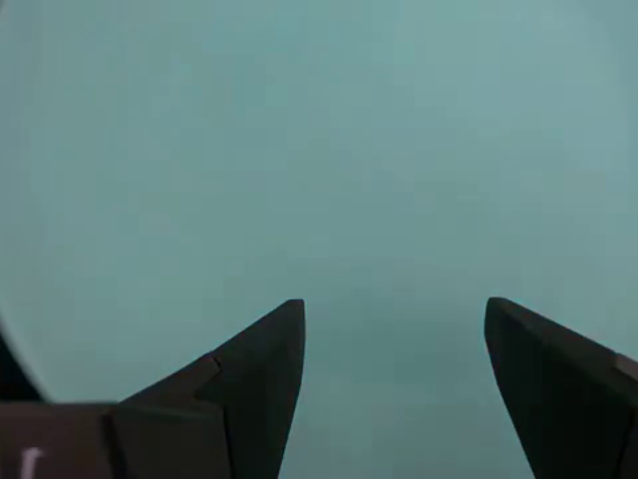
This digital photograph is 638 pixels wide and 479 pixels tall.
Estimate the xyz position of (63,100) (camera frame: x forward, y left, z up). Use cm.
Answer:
(14.2, 8.1, 4.4)

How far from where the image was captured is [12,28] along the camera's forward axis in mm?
148

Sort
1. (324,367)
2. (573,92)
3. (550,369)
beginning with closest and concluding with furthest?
(550,369)
(324,367)
(573,92)

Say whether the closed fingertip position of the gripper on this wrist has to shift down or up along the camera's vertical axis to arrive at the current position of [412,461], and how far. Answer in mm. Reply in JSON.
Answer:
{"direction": "down", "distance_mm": 41}

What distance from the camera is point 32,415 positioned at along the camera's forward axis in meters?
0.036

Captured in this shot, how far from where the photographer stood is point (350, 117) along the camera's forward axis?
0.452 feet

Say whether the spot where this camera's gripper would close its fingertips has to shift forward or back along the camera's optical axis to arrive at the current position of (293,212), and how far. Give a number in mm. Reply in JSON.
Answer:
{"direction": "forward", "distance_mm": 23}

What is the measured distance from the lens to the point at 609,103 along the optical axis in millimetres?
140

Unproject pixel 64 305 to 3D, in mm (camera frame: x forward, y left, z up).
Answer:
(125, 71, -18)

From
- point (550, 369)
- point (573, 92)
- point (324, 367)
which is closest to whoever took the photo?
point (550, 369)

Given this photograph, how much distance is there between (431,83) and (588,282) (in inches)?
3.18

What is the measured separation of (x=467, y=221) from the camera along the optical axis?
0.129 metres

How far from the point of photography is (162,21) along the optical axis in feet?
0.488

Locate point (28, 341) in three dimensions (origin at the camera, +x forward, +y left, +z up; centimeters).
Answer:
(12.2, 7.9, -2.8)

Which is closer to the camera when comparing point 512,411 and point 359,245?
point 512,411

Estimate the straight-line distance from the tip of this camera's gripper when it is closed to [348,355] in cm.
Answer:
2.1

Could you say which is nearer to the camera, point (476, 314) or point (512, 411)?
point (512, 411)

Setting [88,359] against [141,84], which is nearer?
[88,359]

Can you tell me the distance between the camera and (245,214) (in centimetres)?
13.1

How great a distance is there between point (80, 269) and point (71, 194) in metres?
0.023

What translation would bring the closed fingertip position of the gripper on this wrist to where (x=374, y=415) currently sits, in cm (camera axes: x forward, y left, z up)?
(0.8, 0.4, -2.9)

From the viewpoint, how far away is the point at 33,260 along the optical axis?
0.420 ft

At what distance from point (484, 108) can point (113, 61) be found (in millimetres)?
123

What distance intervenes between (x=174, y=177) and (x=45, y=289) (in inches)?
1.86

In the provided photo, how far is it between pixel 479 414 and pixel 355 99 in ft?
0.337

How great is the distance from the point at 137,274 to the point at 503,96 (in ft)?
0.428

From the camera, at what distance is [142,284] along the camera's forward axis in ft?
0.416
